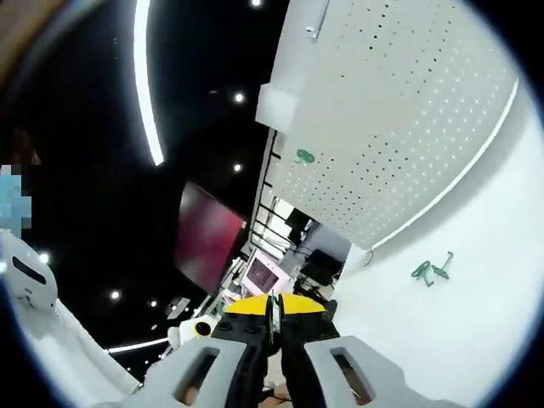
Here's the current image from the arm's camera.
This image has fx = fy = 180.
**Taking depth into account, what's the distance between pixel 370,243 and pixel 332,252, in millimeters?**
2122 mm.

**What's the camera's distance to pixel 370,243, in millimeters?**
486 mm.

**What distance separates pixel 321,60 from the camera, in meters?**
0.23 m.

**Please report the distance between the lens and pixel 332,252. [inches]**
97 in.

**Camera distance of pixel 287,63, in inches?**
83 in.

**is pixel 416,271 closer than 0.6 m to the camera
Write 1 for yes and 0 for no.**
1

